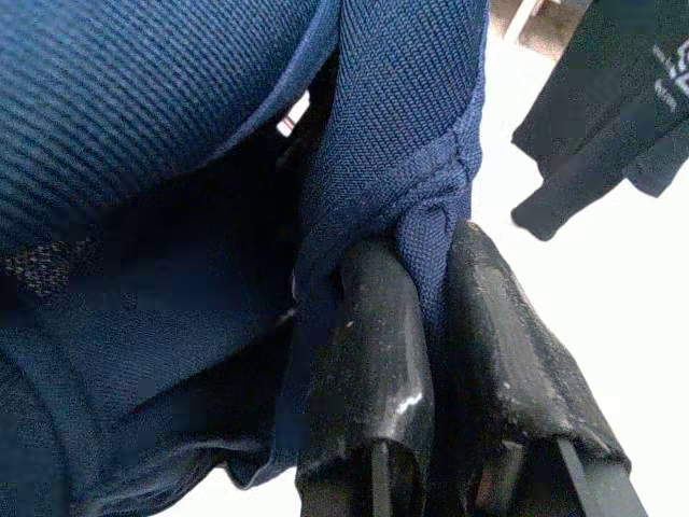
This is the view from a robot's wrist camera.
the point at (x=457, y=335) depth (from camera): 64 mm
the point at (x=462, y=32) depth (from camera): 81 mm
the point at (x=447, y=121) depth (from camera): 83 mm
